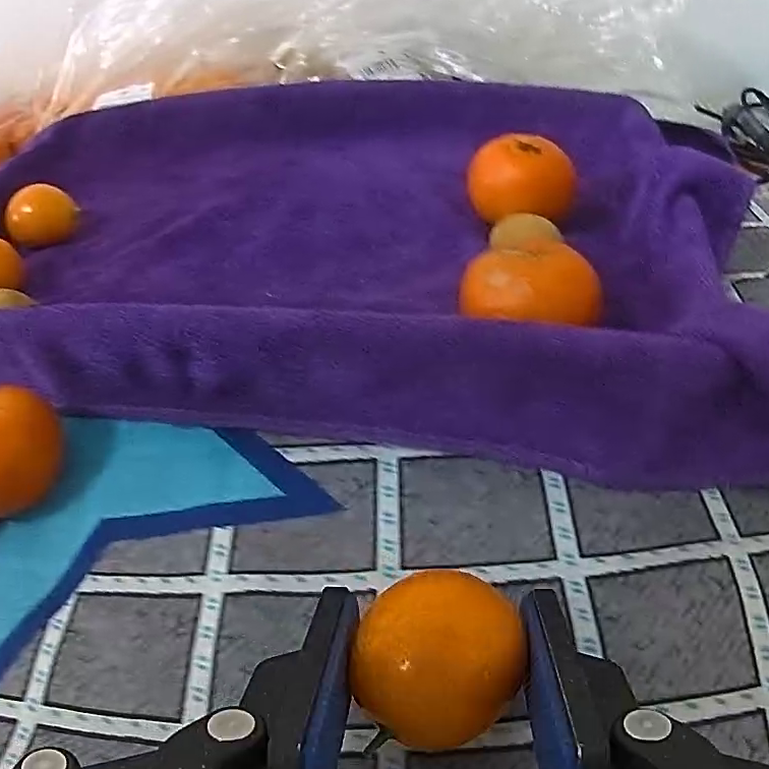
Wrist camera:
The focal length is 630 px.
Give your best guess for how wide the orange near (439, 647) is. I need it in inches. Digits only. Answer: 1.1
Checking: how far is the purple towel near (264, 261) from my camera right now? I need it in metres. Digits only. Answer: 0.222
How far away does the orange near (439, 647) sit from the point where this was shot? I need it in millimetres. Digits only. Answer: 96
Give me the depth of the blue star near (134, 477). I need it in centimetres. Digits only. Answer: 16.3
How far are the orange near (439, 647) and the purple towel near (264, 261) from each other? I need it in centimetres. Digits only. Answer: 17.5
